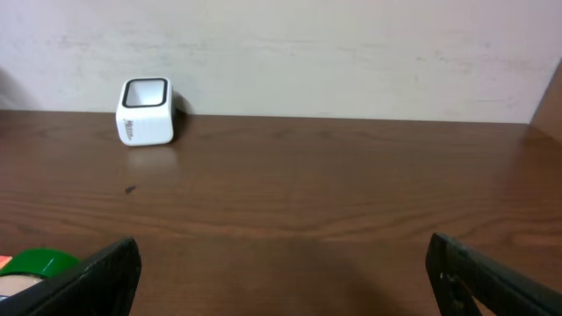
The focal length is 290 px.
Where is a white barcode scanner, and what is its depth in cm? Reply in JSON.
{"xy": [145, 106], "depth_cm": 47.6}
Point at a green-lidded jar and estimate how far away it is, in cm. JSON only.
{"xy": [41, 262], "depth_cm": 20.9}
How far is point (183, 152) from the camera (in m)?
0.476
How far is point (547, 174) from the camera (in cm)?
43.8
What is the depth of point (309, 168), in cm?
43.9
